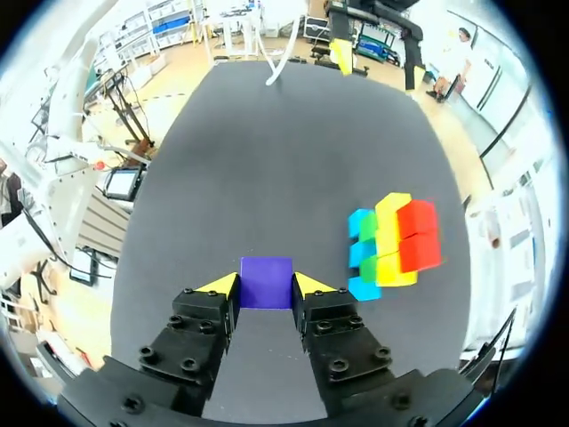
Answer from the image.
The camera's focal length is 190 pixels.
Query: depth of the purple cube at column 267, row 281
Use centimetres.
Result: Around 9.7 cm
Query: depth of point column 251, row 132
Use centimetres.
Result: Around 31.0 cm
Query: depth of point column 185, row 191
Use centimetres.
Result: Around 26.0 cm
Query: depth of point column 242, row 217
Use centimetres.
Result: Around 24.7 cm
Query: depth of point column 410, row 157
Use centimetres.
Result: Around 30.9 cm
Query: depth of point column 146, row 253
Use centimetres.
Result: Around 21.9 cm
